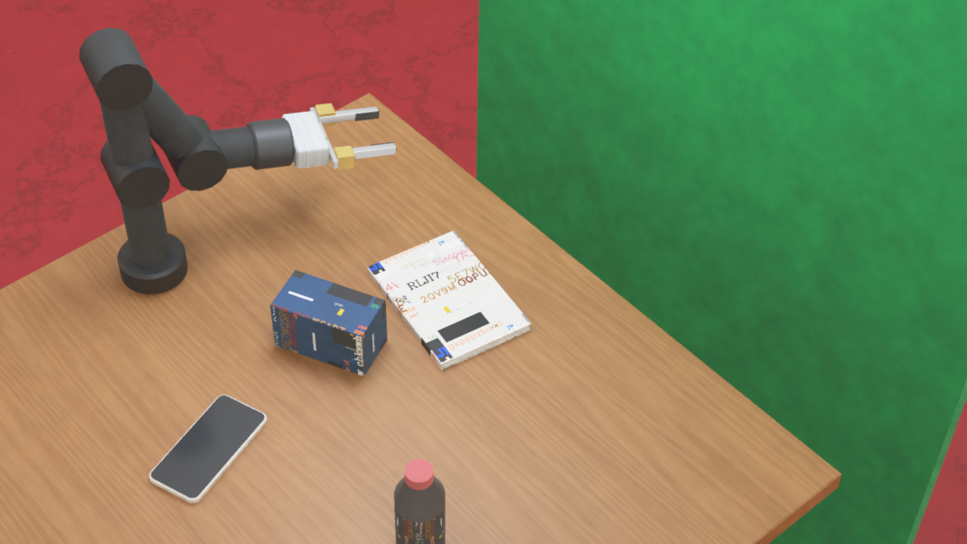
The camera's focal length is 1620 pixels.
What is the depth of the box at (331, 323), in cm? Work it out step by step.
True size ≈ 14.3 cm
Edge pixels: (271, 303), (385, 342)
Size in the image = √((385 − 271)² + (342 − 303)²) = 120 px
Distance from the camera = focal length × true size / size in the image = 1620 × 14.3 / 120 = 193.1 cm
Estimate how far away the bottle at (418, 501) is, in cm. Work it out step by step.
True size ≈ 5.2 cm
Edge pixels: (394, 501), (444, 501)
Size in the image = 444 − 394 = 50 px
Distance from the camera = focal length × true size / size in the image = 1620 × 5.2 / 50 = 168.5 cm
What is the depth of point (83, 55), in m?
1.785
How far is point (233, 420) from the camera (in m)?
1.861
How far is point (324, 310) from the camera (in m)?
1.892
